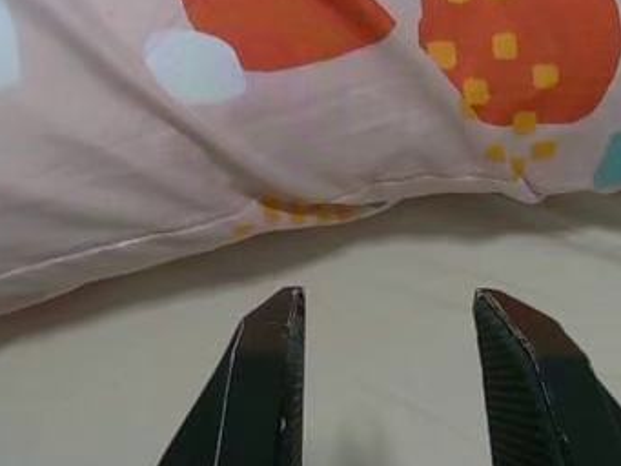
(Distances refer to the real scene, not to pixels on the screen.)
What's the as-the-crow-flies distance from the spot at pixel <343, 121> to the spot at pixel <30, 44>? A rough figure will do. 3 in
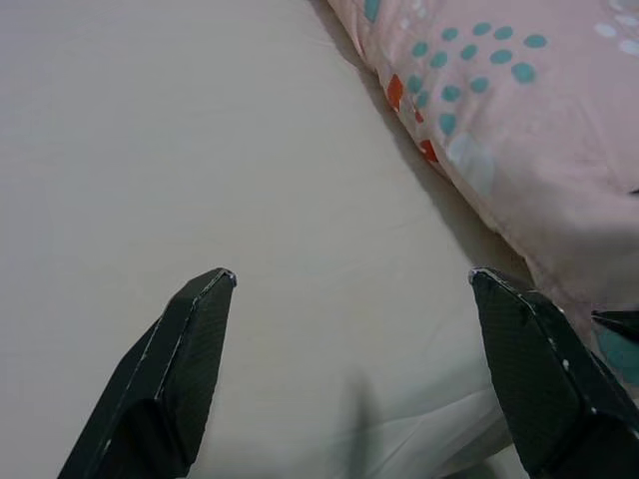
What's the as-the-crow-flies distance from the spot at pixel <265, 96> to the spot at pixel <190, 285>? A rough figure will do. 13 in
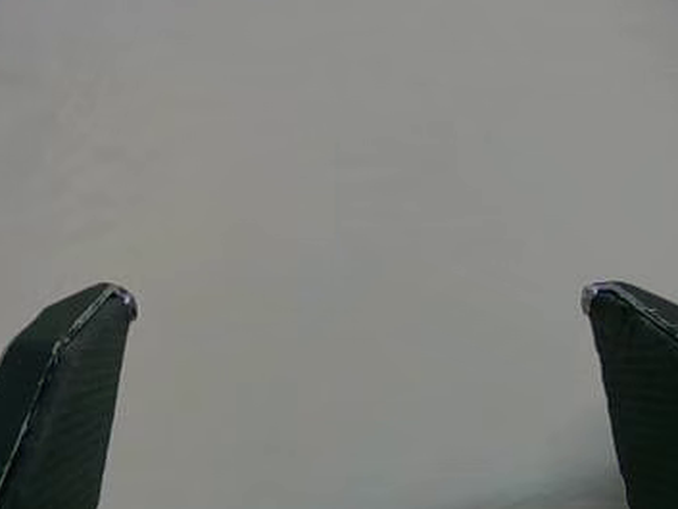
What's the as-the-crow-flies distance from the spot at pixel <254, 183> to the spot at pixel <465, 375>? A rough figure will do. 8 in
